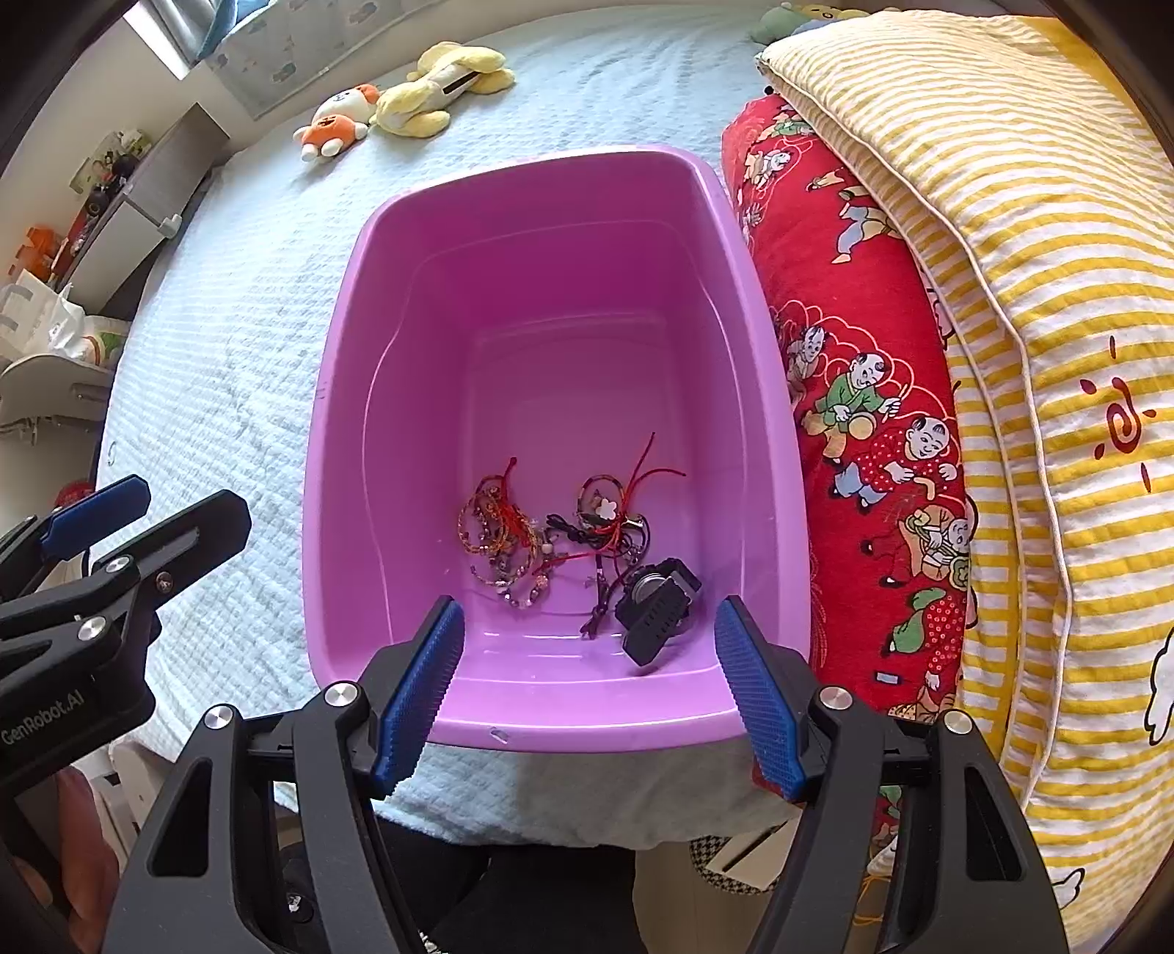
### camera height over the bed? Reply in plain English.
The camera is 368 mm above the bed.

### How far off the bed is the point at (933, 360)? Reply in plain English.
The point at (933, 360) is 204 mm above the bed.

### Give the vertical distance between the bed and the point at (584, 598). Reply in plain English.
The point at (584, 598) is 0 mm above the bed.

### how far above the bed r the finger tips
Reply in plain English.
The fingertips are 235 mm off the bed.

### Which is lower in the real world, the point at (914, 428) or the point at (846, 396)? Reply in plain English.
The one that's lower is the point at (846, 396).

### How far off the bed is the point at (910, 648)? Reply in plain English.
Relative to the bed, the height of the point at (910, 648) is 184 mm.

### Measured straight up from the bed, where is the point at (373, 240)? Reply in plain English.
Relative to the bed, the height of the point at (373, 240) is 173 mm.

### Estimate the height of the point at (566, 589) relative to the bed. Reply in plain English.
Relative to the bed, the height of the point at (566, 589) is 0 mm.

